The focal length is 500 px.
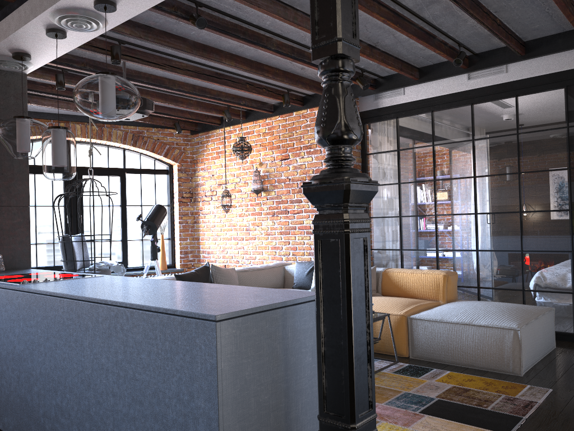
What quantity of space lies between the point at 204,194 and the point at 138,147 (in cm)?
118

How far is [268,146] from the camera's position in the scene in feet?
21.8

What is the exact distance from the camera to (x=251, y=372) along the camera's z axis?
1.72 metres

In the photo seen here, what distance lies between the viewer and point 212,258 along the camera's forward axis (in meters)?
7.43

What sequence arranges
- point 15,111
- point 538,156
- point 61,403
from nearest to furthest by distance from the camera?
point 61,403 → point 15,111 → point 538,156

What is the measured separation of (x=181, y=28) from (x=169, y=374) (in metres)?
3.07

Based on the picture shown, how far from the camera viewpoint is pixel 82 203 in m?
7.11

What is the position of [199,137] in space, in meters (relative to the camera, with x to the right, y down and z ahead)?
(-1.34, -1.25, 7.60)

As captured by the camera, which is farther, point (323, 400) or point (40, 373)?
point (40, 373)

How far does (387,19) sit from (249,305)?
2.71 meters

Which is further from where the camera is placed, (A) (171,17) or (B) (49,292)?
(A) (171,17)

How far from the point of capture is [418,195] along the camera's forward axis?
215 inches

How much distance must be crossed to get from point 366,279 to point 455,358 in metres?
2.54

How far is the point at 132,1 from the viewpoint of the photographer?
2.80 metres

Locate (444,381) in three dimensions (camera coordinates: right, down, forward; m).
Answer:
(1.10, 1.13, 3.46)

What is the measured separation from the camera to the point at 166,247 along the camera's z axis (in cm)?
4408

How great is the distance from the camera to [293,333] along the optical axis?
1.89m

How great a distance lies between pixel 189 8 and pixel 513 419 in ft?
11.1

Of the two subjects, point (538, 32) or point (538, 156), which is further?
point (538, 156)

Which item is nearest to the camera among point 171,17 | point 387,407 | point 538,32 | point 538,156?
point 387,407

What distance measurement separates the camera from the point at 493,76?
16.1 feet

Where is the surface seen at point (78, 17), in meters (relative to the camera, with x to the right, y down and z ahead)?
(-1.24, -1.20, 2.96)

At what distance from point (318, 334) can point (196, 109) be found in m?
5.01
